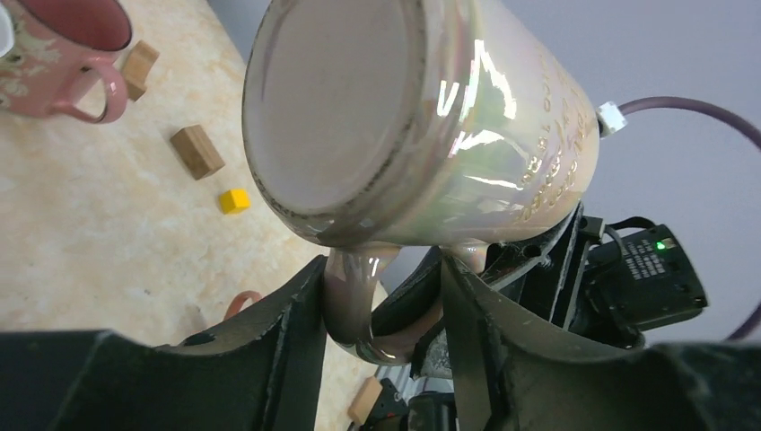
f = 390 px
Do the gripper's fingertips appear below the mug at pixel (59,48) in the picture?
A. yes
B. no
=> A.
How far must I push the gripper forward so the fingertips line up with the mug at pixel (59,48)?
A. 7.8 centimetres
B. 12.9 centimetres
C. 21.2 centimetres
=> C.
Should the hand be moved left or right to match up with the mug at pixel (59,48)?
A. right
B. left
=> B.
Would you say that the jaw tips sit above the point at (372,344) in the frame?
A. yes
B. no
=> A.
